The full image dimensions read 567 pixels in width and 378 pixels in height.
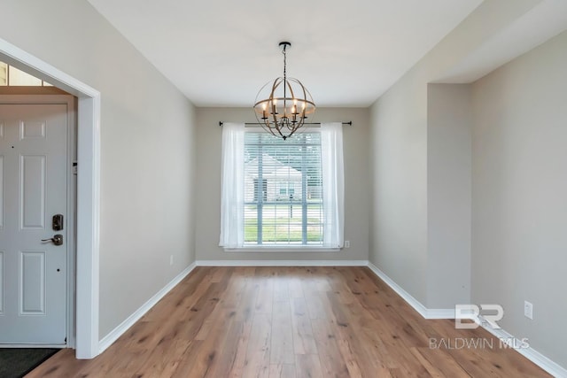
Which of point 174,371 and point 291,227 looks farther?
point 291,227

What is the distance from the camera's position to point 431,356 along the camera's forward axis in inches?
94.5

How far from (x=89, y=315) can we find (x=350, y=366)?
2.08 m

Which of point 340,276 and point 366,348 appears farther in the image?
point 340,276

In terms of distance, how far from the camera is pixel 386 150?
4367mm

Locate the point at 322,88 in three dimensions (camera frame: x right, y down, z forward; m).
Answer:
(0.55, -1.43, 4.18)

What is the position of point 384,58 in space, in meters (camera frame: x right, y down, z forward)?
(1.11, -1.43, 3.24)

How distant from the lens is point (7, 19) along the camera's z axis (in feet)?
5.24

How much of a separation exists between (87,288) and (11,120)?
5.15 feet

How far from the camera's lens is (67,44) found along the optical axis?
207 cm

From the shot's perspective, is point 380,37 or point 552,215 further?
point 380,37

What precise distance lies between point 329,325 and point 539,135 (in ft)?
8.05

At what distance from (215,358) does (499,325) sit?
2.57 meters

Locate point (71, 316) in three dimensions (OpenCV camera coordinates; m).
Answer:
(-1.78, 1.07, 2.47)

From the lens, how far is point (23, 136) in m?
2.50

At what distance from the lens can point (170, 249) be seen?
13.3 ft

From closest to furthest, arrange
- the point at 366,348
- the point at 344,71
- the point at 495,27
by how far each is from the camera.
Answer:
1. the point at 495,27
2. the point at 366,348
3. the point at 344,71

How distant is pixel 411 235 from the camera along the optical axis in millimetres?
3514

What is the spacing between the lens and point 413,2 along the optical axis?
2.25 m

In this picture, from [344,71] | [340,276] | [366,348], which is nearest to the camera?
[366,348]

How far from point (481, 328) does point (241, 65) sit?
373 cm

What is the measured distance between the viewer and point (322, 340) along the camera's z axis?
104 inches

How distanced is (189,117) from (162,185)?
154 centimetres
